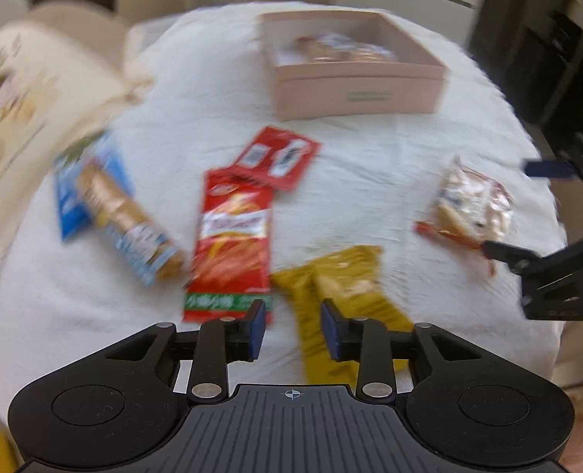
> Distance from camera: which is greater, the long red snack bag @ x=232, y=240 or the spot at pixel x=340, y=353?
the long red snack bag @ x=232, y=240
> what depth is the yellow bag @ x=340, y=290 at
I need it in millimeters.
roughly 173 mm
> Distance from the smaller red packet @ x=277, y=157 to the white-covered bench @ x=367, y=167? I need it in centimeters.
roughly 8.4 cm
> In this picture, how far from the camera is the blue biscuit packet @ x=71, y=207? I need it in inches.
roughly 8.9 in
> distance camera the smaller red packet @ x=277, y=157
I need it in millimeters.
roughly 256 mm
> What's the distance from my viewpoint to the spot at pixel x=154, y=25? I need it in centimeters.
roughly 54.3 cm
